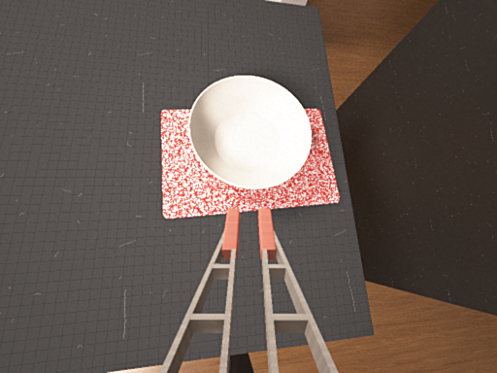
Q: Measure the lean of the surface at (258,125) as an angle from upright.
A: 90°
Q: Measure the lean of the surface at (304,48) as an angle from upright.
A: 90°
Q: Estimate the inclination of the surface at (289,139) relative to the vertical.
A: 59°
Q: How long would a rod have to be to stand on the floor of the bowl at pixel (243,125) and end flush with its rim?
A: 5 cm
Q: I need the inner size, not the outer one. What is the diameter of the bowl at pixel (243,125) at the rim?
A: 21 cm
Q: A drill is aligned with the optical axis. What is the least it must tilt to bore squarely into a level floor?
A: 17°
